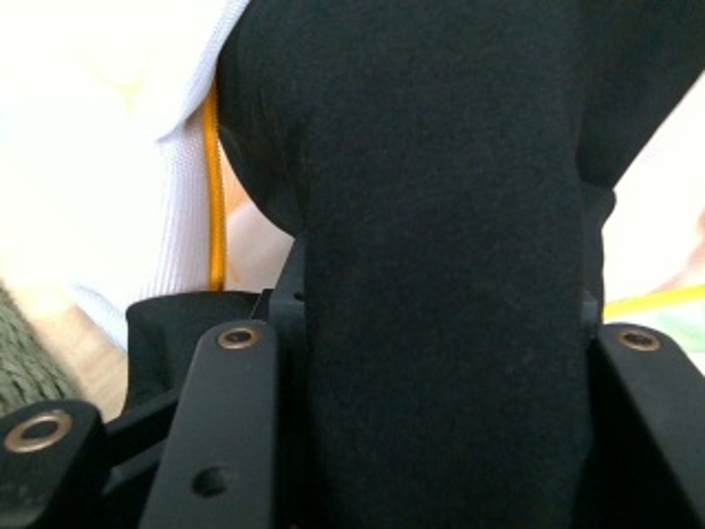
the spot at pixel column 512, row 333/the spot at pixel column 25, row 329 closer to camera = the spot at pixel column 512, row 333
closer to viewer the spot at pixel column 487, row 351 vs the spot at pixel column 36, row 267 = the spot at pixel column 487, row 351
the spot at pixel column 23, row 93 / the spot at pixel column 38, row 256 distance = 7.5cm
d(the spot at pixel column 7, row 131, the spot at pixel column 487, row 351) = 22.9cm
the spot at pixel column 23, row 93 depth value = 21.0cm
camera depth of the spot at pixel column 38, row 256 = 19.3cm
